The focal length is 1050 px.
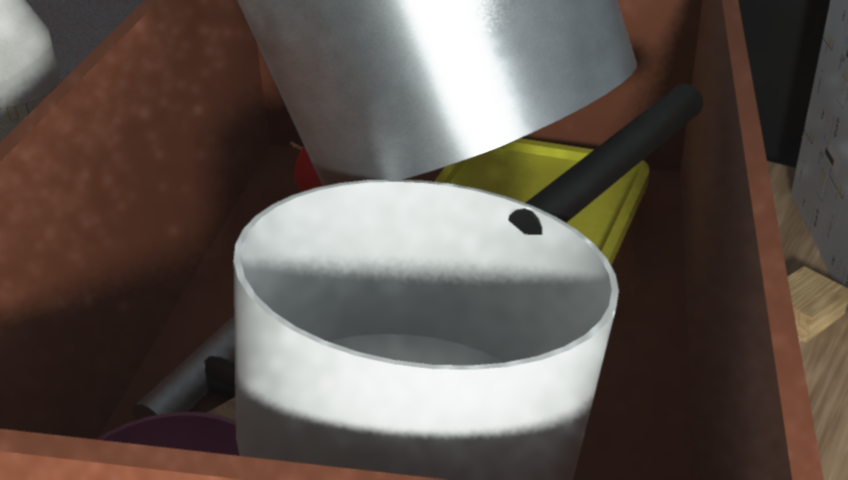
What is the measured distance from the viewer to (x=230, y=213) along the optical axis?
35.24 inches

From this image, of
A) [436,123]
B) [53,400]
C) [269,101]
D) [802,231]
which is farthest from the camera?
[269,101]

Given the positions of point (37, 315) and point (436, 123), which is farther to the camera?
point (37, 315)

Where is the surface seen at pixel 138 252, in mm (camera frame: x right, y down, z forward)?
(-196, 9, 720)

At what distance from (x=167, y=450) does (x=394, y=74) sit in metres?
0.221

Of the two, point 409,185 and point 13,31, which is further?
point 13,31

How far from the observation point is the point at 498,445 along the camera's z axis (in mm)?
416

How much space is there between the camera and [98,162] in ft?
2.139

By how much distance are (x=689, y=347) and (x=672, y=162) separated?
24.6cm

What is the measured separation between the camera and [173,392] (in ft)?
2.224

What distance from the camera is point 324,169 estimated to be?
57.2 centimetres

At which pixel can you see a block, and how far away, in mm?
[815,302], 742 mm

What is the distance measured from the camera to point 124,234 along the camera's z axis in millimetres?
696

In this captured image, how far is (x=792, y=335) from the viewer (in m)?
0.414

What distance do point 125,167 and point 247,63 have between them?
248 mm

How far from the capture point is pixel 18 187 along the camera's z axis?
0.564 m

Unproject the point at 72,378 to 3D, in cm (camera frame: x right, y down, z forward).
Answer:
(-21.5, 8.5, 64.0)

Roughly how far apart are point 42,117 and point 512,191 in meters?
0.395
